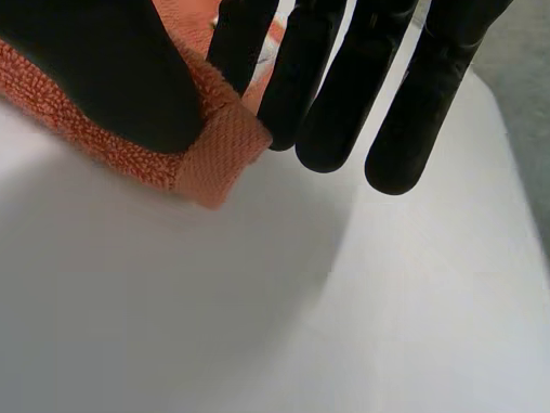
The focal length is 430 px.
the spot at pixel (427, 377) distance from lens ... 6 in.
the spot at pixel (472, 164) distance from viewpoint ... 13 in.
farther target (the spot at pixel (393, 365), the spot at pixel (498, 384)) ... The spot at pixel (498, 384).
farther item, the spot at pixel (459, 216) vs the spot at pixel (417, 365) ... The spot at pixel (459, 216).
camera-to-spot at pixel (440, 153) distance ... 12 in.
